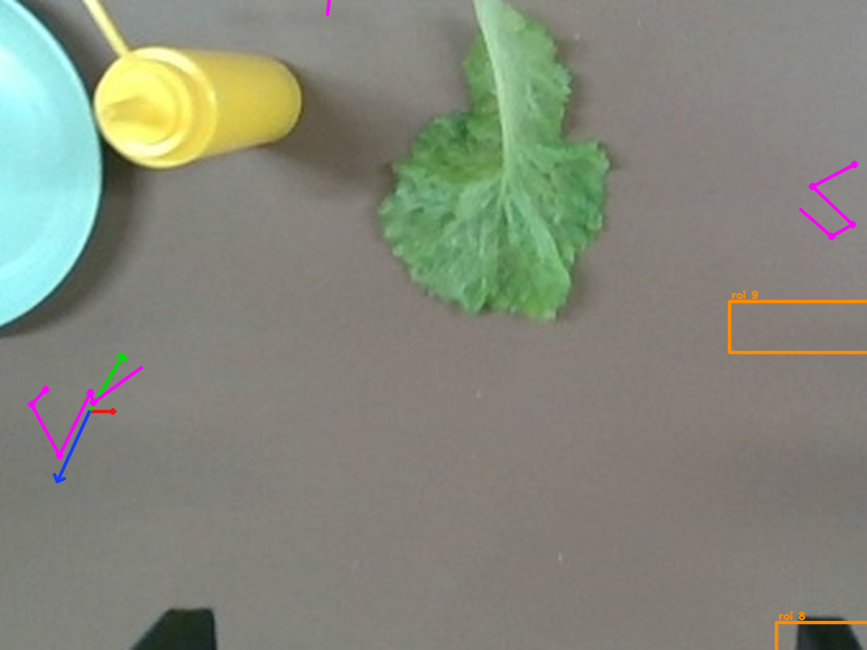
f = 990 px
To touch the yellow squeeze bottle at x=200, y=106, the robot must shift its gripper 139mm left, 102mm up and 244mm forward.
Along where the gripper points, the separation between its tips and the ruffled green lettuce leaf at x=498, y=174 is 366mm.
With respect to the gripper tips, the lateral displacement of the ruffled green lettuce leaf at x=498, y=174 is 29mm left.
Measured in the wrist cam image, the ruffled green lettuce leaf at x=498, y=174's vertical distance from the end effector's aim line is 73mm up.
